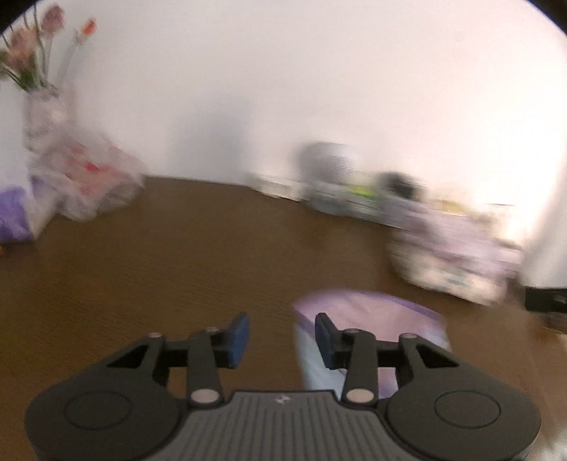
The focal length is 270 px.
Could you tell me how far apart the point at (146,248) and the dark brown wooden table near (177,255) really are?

4.4 centimetres.

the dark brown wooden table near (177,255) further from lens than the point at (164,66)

No.

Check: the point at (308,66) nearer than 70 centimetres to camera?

Yes.

